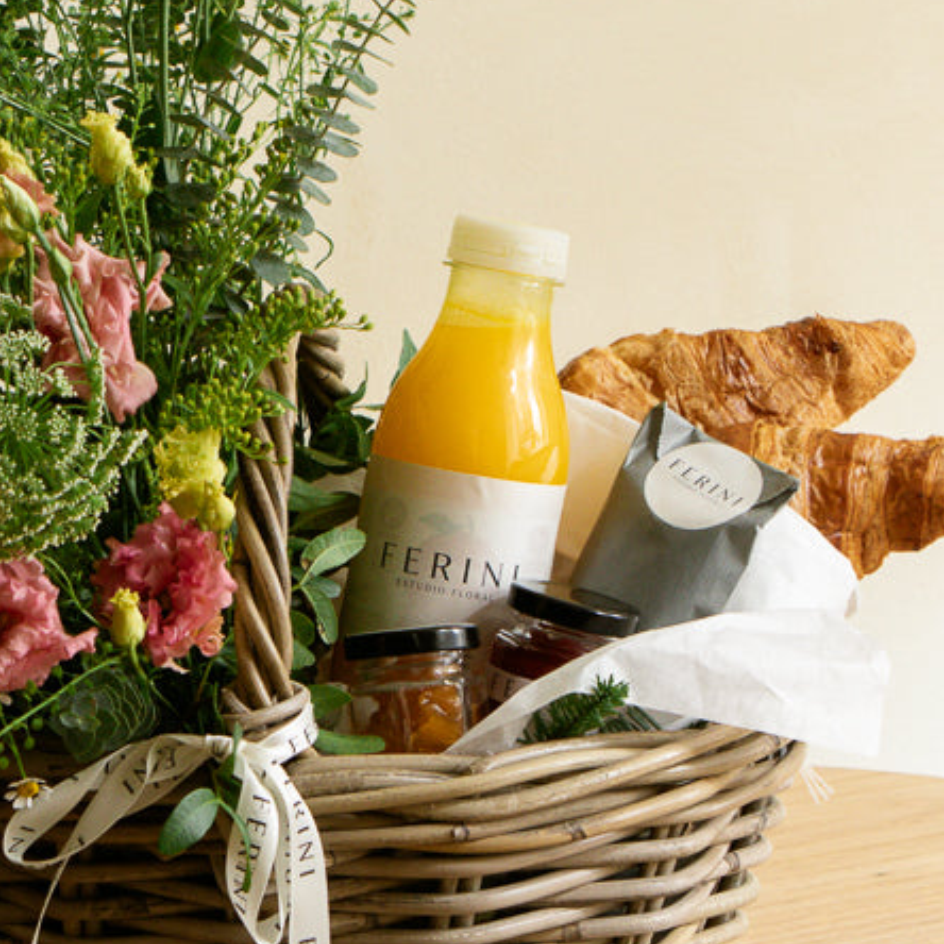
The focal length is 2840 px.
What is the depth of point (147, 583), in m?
1.049
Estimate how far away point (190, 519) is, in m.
1.042
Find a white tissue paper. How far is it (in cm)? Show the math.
Position in the image: (732, 649)
Edge pixels: (553, 566), (881, 689)
Size in the image = sqrt((881 - 553)**2 + (689 - 566)**2) = 350 px
Actual size ~ 14.0 cm
Distance = focal length * actual size / size in the image = 2840 * 14.0 / 350 = 113.6 cm
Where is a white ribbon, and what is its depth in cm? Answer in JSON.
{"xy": [249, 879], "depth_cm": 105.8}
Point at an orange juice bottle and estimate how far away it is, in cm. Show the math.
Position in the image: (466, 445)
Edge pixels: (422, 624), (524, 226)
Size in the image = sqrt((524 - 422)**2 + (624 - 226)**2) = 411 px
Actual size ~ 17.4 cm
Distance = focal length * actual size / size in the image = 2840 * 17.4 / 411 = 120.2 cm
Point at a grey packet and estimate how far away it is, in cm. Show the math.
Position in the image: (679, 521)
Edge pixels: (628, 602), (732, 445)
Size in the image = sqrt((732 - 628)**2 + (602 - 445)**2) = 188 px
Actual size ~ 8.1 cm
Distance = focal length * actual size / size in the image = 2840 * 8.1 / 188 = 122.4 cm
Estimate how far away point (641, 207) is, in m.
1.743
